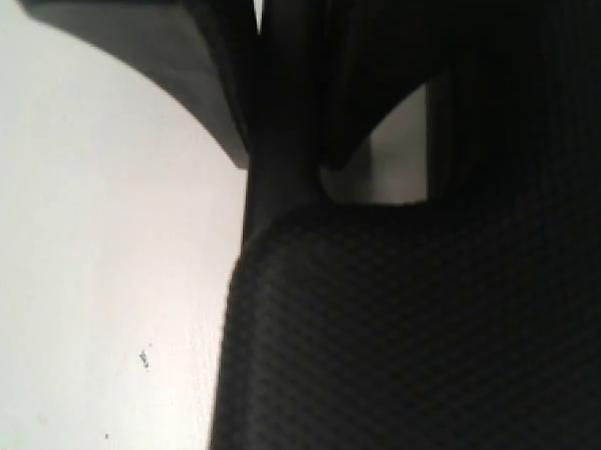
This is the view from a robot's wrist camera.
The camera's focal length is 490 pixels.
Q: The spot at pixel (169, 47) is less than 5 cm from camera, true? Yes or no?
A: no
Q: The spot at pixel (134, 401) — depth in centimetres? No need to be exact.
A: around 12 cm
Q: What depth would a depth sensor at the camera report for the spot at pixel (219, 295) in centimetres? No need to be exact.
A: around 13 cm
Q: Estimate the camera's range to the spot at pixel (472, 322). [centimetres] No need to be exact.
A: around 6 cm
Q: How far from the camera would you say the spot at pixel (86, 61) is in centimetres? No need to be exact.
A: around 16 cm
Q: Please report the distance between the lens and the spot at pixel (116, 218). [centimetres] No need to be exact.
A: around 14 cm
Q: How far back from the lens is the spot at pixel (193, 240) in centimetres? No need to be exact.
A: around 14 cm
